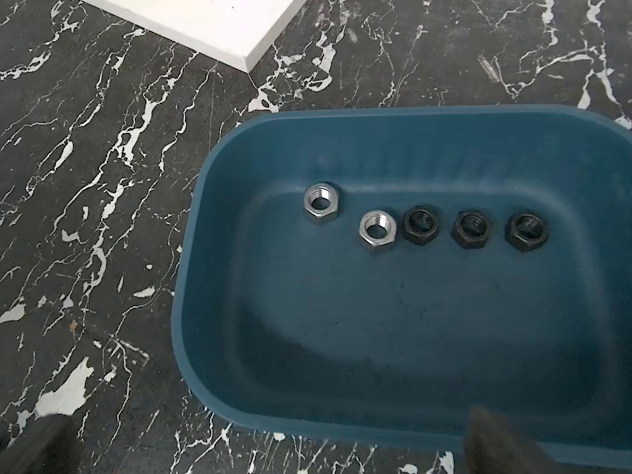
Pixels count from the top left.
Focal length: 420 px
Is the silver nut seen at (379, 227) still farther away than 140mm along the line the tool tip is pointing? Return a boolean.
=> true
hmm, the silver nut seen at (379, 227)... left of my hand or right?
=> right
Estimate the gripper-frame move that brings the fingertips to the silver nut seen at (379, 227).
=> right by 70mm, down by 55mm and forward by 181mm
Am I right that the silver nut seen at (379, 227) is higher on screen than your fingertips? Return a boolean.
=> true
